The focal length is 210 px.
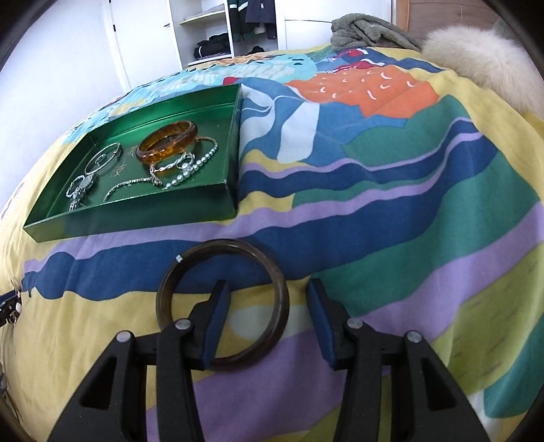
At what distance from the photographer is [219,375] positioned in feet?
0.260

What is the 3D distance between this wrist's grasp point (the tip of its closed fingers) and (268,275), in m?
0.025

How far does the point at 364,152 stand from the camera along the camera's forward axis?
0.144 metres

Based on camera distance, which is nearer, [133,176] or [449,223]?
[449,223]

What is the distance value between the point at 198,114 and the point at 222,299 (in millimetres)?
263

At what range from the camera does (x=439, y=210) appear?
0.095 m

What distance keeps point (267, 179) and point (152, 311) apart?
11.3cm

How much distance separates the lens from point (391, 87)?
0.576 ft

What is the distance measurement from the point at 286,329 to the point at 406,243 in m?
0.081

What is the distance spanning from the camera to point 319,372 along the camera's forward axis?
7.7 cm

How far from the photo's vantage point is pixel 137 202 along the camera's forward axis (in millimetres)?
119

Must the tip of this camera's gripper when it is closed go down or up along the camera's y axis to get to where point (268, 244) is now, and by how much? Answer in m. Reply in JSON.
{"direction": "up", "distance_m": 0.028}

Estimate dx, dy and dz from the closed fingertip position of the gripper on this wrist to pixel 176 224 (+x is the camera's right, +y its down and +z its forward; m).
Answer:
(-0.067, -0.039, 0.008)

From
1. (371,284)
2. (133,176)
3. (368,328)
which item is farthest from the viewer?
(133,176)

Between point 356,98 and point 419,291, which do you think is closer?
point 419,291

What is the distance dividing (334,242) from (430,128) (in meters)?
0.139

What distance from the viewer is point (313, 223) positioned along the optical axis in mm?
115

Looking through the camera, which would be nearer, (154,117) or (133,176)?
(133,176)

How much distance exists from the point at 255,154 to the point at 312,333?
128 millimetres

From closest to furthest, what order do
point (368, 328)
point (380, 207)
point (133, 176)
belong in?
1. point (368, 328)
2. point (380, 207)
3. point (133, 176)

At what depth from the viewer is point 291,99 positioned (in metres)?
0.194

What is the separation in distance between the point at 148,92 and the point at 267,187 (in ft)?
2.021

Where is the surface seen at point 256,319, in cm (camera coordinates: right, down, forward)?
(-0.6, 4.4, 9.5)

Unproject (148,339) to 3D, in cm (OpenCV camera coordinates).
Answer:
(-5.0, 4.6, 6.7)

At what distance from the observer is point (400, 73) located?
0.592 ft

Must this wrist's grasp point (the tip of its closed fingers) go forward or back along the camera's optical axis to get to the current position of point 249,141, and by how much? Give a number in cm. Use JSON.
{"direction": "forward", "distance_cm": 3.5}

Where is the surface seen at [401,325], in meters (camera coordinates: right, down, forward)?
(0.064, 0.047, 0.079)
